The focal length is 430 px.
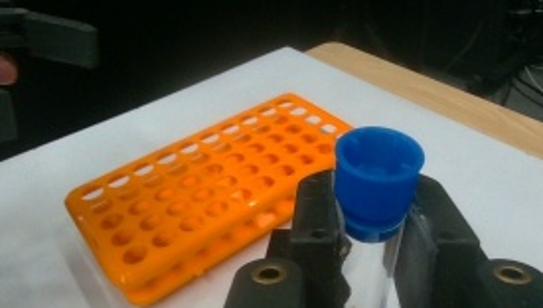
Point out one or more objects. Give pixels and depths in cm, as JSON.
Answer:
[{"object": "blue cap", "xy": [378, 180], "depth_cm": 6.4}]

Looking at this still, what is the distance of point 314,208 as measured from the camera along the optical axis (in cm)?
7.5

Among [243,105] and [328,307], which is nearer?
[328,307]

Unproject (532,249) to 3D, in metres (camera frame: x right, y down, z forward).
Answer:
(0.211, 0.077, 0.321)

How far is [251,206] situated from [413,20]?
1.412 meters

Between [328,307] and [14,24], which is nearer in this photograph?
[328,307]

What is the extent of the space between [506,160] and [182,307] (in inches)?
13.14

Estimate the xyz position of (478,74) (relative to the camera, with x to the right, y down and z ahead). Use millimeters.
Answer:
(790, -307, 1576)

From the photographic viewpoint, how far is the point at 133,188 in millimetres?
374

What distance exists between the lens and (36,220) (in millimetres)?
432

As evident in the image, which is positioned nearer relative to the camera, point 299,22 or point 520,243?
point 520,243

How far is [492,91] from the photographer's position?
5.417 feet

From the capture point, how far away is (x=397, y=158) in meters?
0.069

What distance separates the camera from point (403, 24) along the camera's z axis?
5.148 feet

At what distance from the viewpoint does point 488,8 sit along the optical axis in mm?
1387

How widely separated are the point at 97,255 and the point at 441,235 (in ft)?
0.989

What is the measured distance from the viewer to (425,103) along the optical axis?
54.9cm

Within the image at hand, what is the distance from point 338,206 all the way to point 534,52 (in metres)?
2.081
